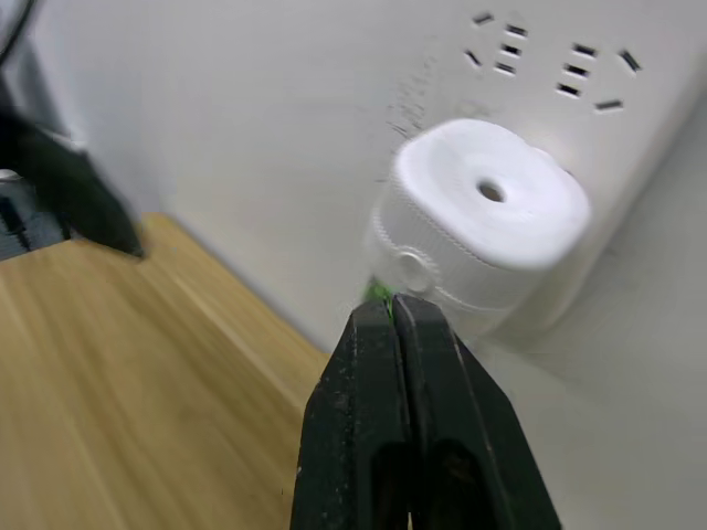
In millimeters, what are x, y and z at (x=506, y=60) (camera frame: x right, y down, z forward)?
(59, -78, 164)

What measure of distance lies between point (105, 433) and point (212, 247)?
0.254m

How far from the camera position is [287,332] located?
0.427 meters

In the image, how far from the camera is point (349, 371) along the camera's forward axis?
69mm

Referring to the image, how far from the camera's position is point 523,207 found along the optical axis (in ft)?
0.464

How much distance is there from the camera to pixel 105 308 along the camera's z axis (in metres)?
0.437

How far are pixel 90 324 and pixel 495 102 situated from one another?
420 mm

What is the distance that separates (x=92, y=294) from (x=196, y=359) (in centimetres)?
16.1

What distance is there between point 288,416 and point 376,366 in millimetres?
305

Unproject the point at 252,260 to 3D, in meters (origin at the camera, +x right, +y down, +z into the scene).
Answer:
(-0.109, -0.002, 0.462)

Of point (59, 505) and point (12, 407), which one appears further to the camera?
point (12, 407)

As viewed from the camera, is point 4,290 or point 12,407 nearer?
point 12,407

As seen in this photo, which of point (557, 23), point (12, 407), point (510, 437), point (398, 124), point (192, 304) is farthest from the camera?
point (192, 304)

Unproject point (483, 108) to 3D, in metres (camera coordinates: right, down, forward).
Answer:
(0.054, -0.064, 0.178)

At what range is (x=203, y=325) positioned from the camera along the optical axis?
426 mm

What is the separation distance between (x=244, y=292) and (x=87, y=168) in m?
0.332

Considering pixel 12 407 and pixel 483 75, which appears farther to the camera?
pixel 12 407

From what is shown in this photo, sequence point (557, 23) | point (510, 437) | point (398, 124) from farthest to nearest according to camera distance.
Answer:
point (398, 124)
point (557, 23)
point (510, 437)

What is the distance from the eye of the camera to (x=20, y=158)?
0.156 metres

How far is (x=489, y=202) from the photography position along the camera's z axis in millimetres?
137

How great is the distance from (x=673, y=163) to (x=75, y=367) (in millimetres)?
444

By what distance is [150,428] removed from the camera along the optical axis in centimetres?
33.0

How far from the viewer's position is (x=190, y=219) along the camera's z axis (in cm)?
54.5
